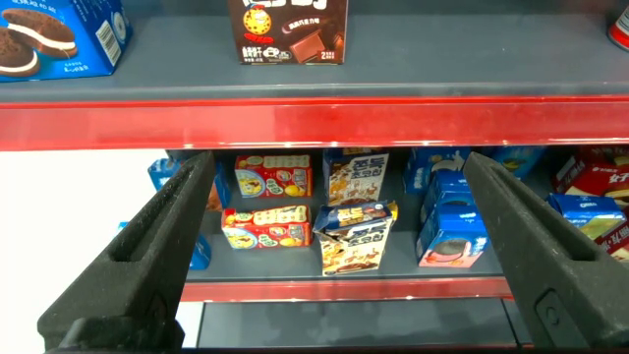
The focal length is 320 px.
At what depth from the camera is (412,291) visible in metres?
0.572

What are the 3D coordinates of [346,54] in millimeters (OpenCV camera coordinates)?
(28, -110, 283)

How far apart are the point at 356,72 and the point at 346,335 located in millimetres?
788

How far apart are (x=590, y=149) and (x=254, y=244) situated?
655 millimetres

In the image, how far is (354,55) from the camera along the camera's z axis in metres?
0.281

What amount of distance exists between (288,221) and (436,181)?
273mm

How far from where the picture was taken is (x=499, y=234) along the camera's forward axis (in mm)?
102

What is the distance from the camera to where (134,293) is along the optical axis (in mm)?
70

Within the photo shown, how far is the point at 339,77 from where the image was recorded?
0.262 meters

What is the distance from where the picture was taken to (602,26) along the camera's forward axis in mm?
312

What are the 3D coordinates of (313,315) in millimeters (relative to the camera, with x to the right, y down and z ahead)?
(-4, 380, 898)

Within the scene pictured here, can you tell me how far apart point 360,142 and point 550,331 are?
0.646 feet

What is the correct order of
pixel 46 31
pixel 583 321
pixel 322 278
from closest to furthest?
pixel 583 321 < pixel 46 31 < pixel 322 278

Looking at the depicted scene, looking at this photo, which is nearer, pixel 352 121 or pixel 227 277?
pixel 352 121

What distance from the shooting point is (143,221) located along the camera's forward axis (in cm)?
8.9

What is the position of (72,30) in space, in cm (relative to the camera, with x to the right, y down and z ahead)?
(-18.1, -11.1, 23.7)

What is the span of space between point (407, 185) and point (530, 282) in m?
0.590

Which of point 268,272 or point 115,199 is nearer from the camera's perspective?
point 268,272

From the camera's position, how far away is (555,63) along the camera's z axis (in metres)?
0.275

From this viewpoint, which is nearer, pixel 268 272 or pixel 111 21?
pixel 111 21

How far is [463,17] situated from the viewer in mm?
324

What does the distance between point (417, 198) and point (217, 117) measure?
50.8 cm

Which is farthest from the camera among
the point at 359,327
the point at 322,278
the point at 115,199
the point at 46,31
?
the point at 359,327
